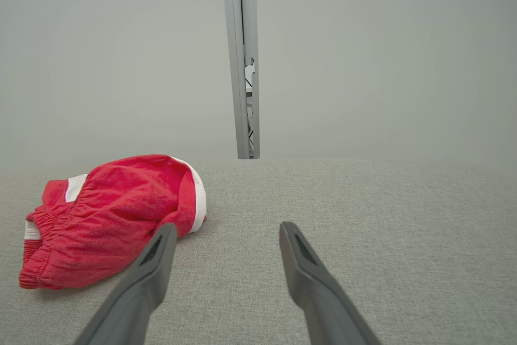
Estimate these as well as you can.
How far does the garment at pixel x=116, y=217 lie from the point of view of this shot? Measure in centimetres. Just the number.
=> 21.1
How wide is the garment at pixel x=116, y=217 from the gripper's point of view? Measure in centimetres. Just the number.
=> 9.7
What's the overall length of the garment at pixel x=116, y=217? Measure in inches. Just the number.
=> 6.9
